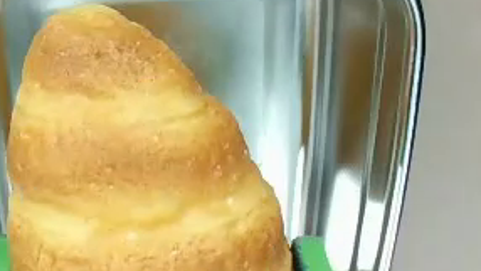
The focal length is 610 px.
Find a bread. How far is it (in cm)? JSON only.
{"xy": [142, 224], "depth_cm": 10.5}
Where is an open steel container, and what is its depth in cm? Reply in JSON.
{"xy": [357, 101], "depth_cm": 17.3}
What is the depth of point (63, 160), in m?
0.108
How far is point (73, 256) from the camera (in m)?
0.105
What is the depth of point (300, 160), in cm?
20.7
